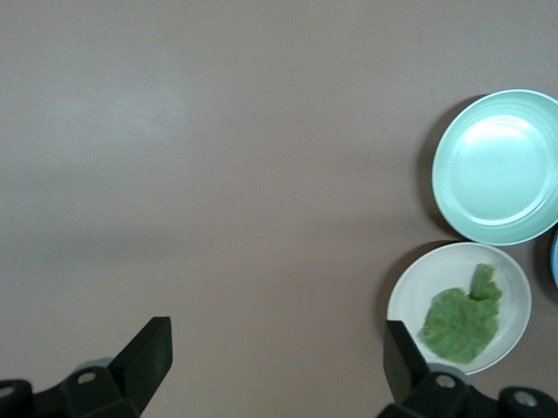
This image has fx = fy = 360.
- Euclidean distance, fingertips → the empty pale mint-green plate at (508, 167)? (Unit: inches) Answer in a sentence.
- Right now, the empty pale mint-green plate at (508, 167) is 16.8 inches from the gripper tips.
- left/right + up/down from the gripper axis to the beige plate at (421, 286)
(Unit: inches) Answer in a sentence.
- To line the gripper up with the beige plate at (421, 286) in its own frame, it should move 6.9 inches right and 3.3 inches down.
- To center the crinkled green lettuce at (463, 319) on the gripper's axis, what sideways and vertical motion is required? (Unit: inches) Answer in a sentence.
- To line the gripper up with the crinkled green lettuce at (463, 319) in its own frame, it should move 9.3 inches right and 5.2 inches down.
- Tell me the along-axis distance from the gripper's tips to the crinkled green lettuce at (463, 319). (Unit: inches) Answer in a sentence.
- The remaining forward travel before the fingers are even with the crinkled green lettuce at (463, 319) is 12.9 inches.
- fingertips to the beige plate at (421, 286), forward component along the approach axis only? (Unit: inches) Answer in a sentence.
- To be level with the beige plate at (421, 286), the gripper must still advance 12.8 inches.
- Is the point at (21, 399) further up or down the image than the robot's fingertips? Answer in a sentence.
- In the image, the point at (21, 399) appears further down.
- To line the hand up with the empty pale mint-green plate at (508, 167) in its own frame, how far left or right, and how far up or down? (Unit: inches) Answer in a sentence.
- To line the gripper up with the empty pale mint-green plate at (508, 167) in its own frame, it should move 11.0 inches right and 3.1 inches up.
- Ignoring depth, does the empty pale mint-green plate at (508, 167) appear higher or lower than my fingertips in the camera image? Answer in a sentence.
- In the camera image, the empty pale mint-green plate at (508, 167) appears higher than the fingertips.
